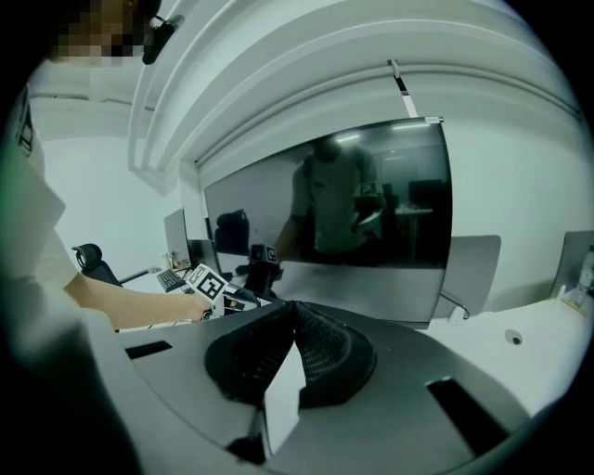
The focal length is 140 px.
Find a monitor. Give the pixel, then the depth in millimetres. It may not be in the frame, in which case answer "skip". x=354, y=214, 220 mm
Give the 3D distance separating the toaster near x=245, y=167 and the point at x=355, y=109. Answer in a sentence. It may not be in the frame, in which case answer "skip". skip
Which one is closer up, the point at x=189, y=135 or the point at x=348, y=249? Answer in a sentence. Between the point at x=189, y=135 and the point at x=348, y=249, the one closer to the camera is the point at x=348, y=249.
